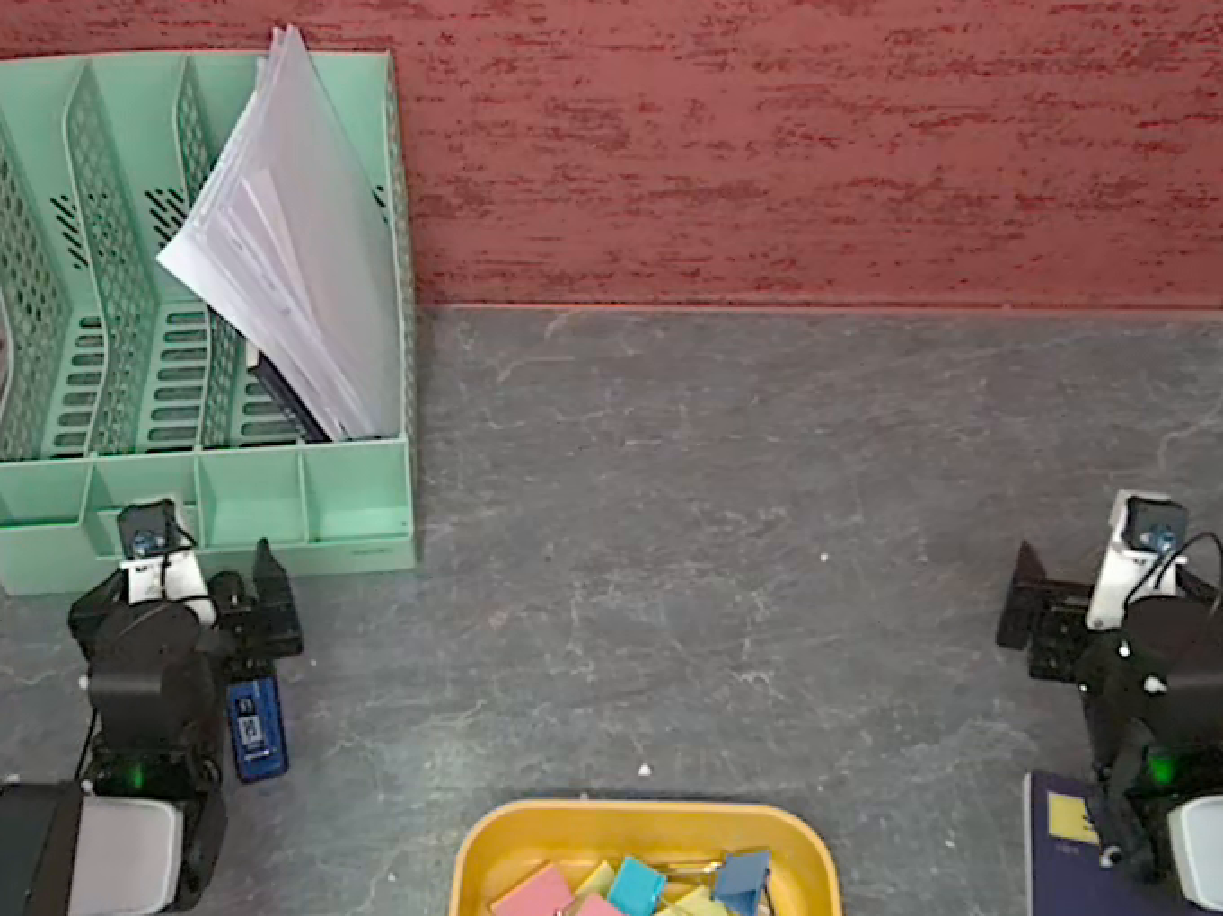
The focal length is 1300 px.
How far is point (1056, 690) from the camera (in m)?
0.993
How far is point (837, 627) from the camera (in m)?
1.018
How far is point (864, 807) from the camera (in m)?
0.928
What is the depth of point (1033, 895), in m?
0.877
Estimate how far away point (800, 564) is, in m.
1.062
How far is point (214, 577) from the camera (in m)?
0.983
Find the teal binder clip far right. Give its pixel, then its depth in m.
(633, 897), 0.842 m
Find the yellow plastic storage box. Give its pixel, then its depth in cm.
(809, 841), 84.7 cm
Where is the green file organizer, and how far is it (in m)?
(123, 392), 1.111 m
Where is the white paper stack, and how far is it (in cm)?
(291, 234), 95.6 cm
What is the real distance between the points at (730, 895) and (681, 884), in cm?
3.6
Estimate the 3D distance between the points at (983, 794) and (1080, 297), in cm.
55.4
